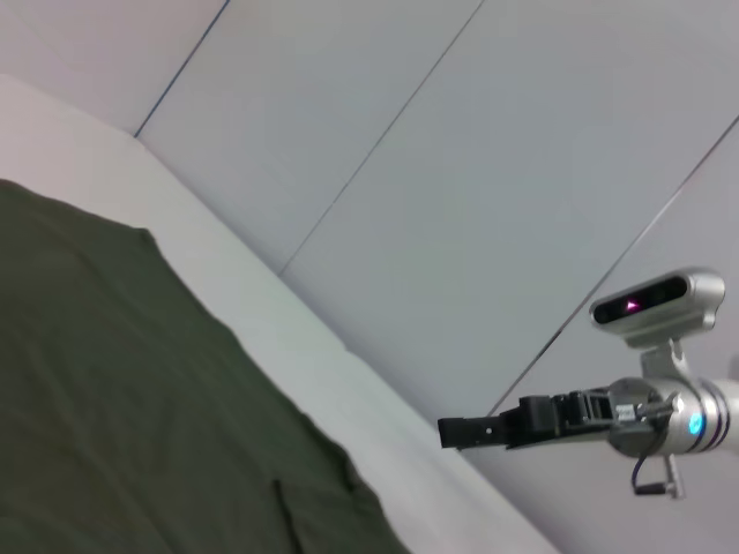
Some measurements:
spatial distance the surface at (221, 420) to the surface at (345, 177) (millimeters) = 580
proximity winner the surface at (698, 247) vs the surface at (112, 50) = surface at (698, 247)
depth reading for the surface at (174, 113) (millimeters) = 1172
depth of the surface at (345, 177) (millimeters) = 1036
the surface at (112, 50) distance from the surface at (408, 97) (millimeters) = 456
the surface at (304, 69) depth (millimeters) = 1085
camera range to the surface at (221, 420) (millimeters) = 523
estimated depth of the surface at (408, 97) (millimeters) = 1011
